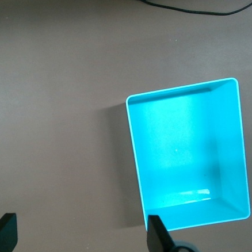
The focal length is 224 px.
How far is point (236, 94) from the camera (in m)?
0.464
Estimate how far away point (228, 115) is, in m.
0.518
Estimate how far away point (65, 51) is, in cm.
55.5
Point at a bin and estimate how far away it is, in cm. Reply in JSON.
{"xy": [188, 151], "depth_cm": 58.0}
